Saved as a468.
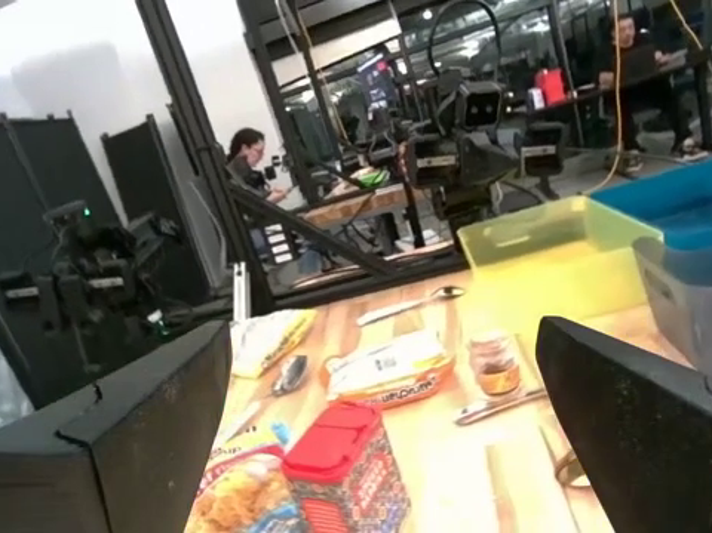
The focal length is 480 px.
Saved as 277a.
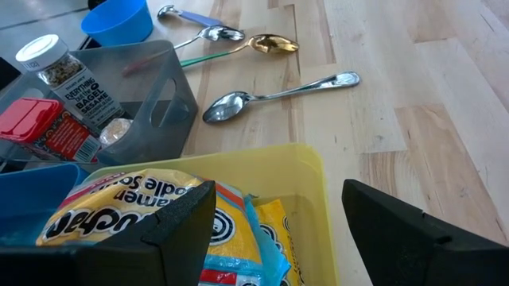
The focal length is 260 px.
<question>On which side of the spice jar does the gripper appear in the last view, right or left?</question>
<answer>right</answer>
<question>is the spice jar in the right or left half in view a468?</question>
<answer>right</answer>
